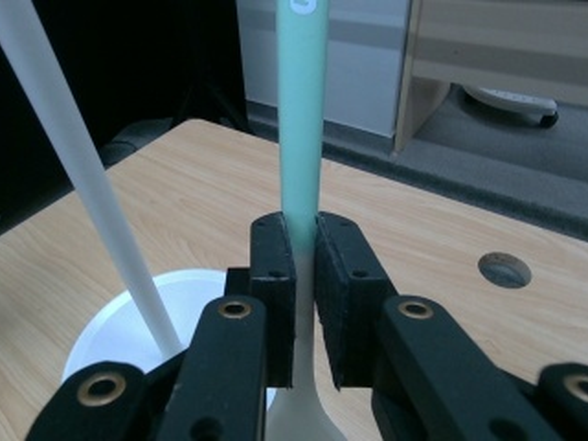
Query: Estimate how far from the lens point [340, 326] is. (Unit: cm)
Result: Point [340, 326] sits about 8.0 cm away.
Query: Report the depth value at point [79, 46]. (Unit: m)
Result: The depth is 1.392 m.
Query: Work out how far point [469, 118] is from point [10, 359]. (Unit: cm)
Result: Just about 183.2 cm.
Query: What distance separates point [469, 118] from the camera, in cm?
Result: Approximately 177.1 cm.
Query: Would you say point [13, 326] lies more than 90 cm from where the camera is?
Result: No.
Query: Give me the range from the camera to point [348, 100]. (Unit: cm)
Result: Depth: 157.4 cm.
